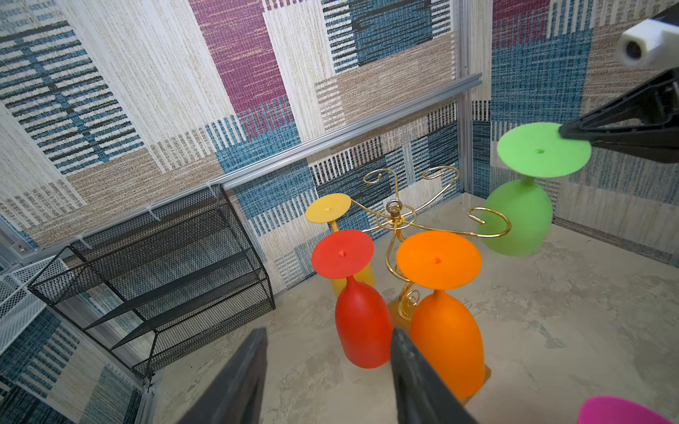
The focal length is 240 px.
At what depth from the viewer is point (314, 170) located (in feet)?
2.29

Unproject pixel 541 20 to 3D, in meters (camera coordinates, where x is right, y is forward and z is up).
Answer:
(0.501, 0.549, 0.398)

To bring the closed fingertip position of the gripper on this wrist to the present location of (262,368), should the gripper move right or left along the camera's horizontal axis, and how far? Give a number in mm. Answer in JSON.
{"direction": "left", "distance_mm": 21}

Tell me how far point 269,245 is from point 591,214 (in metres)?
0.87

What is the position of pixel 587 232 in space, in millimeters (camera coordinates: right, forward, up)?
(692, 628, -69)

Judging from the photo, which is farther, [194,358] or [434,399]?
[194,358]

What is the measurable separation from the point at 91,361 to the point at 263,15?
2.753 feet

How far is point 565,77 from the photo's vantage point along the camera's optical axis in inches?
21.80

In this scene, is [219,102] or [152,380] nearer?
[219,102]

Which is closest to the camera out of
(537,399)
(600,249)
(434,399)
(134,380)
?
(434,399)

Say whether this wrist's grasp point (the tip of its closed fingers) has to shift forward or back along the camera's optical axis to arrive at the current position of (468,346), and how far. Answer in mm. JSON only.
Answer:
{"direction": "forward", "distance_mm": 158}

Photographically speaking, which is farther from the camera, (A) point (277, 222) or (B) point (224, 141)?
(A) point (277, 222)

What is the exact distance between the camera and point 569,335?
43.8 centimetres

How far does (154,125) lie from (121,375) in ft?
1.99

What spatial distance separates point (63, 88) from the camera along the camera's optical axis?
439 mm

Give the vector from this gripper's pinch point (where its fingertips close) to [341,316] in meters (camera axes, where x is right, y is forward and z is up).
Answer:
(0.021, 0.217, -0.085)

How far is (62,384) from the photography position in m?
0.48

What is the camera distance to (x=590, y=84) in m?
0.52

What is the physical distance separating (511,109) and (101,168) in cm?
104.3

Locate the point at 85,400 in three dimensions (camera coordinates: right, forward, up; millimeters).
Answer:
(-513, 508, -393)

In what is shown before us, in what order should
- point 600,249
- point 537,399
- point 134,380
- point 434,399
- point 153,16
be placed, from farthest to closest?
point 134,380
point 600,249
point 153,16
point 537,399
point 434,399

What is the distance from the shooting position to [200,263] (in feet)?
2.13

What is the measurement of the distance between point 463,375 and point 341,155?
56.2cm

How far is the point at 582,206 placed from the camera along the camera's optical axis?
627 mm

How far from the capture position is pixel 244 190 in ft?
2.10

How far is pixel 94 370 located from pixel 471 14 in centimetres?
130.1

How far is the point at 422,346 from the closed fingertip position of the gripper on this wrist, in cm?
22.6
